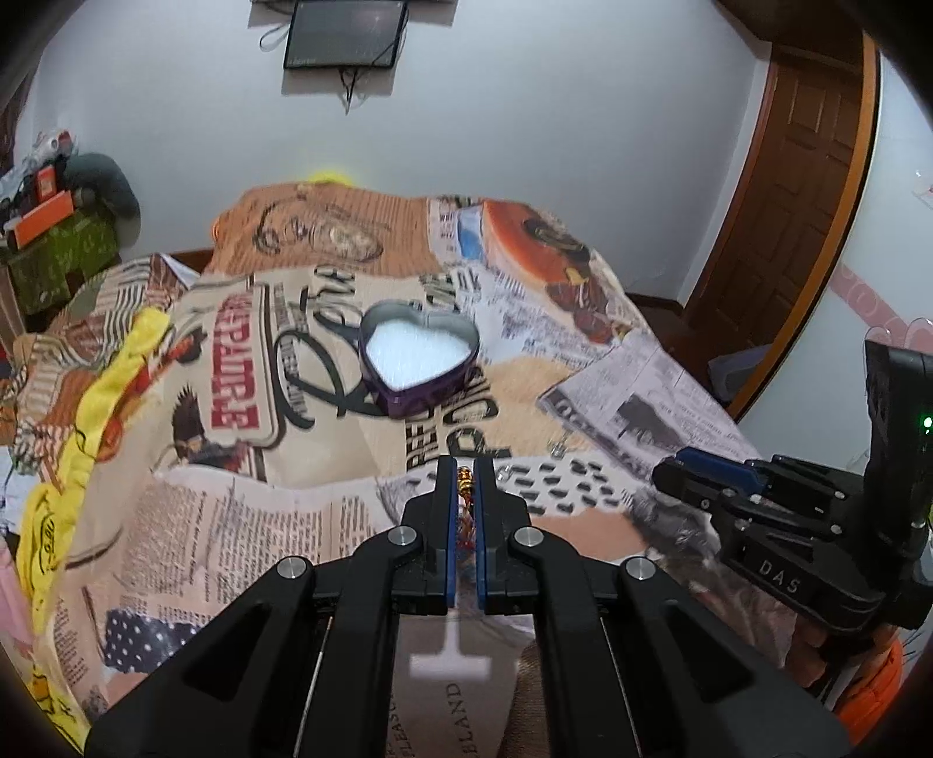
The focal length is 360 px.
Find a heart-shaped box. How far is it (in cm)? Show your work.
Pixel: (400, 403)
Opposite edges: (358, 350), (467, 375)
Size in pixels = √((467 - 358)² + (375 - 350)²) = 112 px
True size ≈ 8.8 cm
Distance = focal length · true size / size in pixels = 360 · 8.8 / 112 = 28.3 cm
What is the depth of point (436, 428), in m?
0.25
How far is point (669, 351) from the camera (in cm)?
166.0
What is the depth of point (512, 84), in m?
1.04
